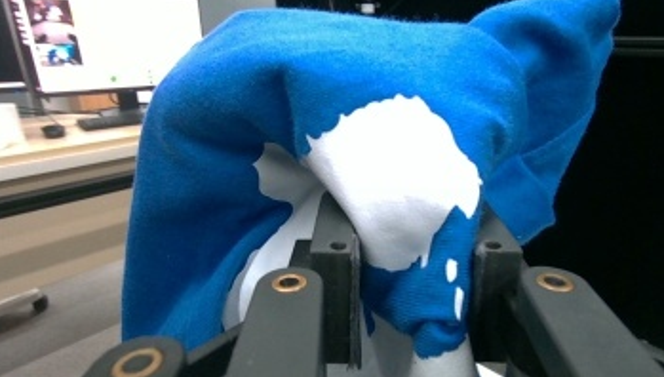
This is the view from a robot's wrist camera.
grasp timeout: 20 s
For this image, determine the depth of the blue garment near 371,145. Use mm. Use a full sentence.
In camera coordinates, the blue garment near 371,145 has a depth of 84 mm.
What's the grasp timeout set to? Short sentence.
The grasp timeout is set to 20 s.
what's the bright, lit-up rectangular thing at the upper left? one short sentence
It's a computer monitor that's switched on.
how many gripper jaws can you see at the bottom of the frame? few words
Two jaws
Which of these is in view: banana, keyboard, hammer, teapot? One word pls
Keyboard
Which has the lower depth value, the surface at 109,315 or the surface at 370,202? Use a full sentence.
Weighing the surface at 109,315 against the surface at 370,202 for camera distance, the nearer is the surface at 370,202.
